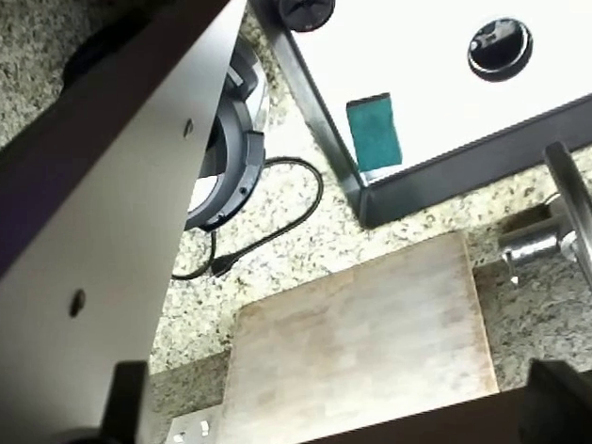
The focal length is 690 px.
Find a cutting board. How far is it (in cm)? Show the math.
Position in the image: (360, 346)
Endpoints: (228, 376), (480, 311)
Span in the image = sqrt((480 - 228)^2 + (376 - 311)^2) = 260 px
Actual span ≈ 37.5 cm
Depth = focal length * actual span / span in the image = 690 * 37.5 / 260 = 99.5 cm
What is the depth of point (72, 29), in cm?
95.2
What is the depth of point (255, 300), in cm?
116.6
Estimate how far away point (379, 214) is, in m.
1.073
